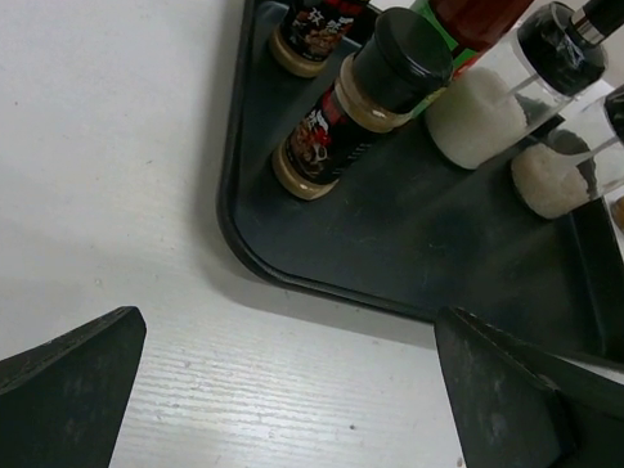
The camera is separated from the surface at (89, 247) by 212 millimetres.
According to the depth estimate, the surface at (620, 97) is 351 millimetres from the camera.
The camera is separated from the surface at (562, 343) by 359 millimetres.
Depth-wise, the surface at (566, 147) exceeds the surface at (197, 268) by 146 millimetres.
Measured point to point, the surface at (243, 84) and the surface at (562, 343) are 284 millimetres apart.
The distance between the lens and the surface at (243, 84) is 271 millimetres.
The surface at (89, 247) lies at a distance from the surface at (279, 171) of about 110 millimetres.
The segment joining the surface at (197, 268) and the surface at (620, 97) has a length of 310 millimetres.
